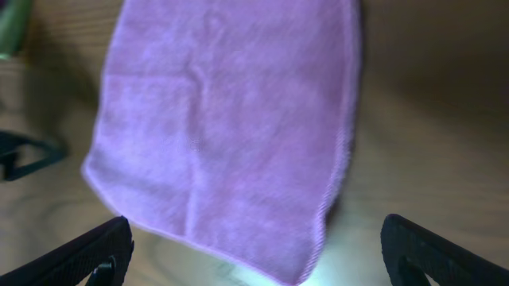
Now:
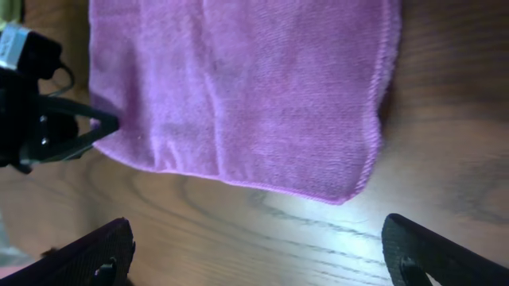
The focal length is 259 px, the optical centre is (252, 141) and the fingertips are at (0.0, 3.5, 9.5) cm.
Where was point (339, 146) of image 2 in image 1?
[295, 235]
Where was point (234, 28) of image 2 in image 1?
[226, 118]
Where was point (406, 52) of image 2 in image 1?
[354, 175]
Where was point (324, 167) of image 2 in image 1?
[280, 249]
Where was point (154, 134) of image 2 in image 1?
[130, 184]
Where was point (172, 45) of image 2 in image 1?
[167, 113]
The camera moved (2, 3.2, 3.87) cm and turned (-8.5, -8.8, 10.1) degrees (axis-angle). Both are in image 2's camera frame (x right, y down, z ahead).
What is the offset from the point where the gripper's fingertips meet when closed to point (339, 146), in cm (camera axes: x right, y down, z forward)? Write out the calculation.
Same point in image 1: (295, 235)
Lens distortion: small
Corrected for the turn = (295, 235) rotated by (8.5, 8.8, -10.1) degrees = (347, 184)
Shift in y = 184 - 146 = 38 px
Pixels from centre = 184 - 141 = 43 px
Depth = (focal length × move down - pixels from centre × move ahead) / shift = (259 × 3.2 - 43 × 3.87) / 38 = (828.8 - 166.41) / 38 = 662.39 / 38 = 17.4 cm
Right of the camera = (x - centre x) × depth / focal length = (339 - 252) × 17.4 / 259 = 5.8 cm
Down from the camera = (y - centre y) × depth / focal length = (146 - 141) × 17.4 / 259 = 0.3 cm
From the fingertips = (right, down, depth) - fingertips = (5.8, 0.3, 17.4) - (0.0, 3.5, 9.5) = (5.8, -3.2, 7.9) cm
Would closing now pinch that exact spot? no
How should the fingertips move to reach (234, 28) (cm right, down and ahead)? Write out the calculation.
Same point in image 1: (226, 118)
Lens distortion: small
Corrected for the turn = (226, 118) rotated by (8.5, 8.8, -10.1) degrees = (258, 80)
Shift in y = 80 - 28 = 52 px
Pixels from centre = 80 - 141 = -61 px
Depth = (focal length × move down - pixels from centre × move ahead) / shift = (259 × 3.2 - (-61) × 3.87) / 52 = (828.8 - (-236.07)) / 52 = 1064.87 / 52 = 20.5 cm
Right of the camera = (x - centre x) × depth / focal length = (234 - 252) × 20.5 / 259 = -1.4 cm
Down from the camera = (y - centre y) × depth / focal length = (28 - 141) × 20.5 / 259 = -8.9 cm
From the fingertips = (right, down, depth) - fingertips = (-1.4, -8.9, 20.5) - (0.0, 3.5, 9.5) = (-1.4, -12.4, 11.0) cm
Would closing now pinch that exact spot? no
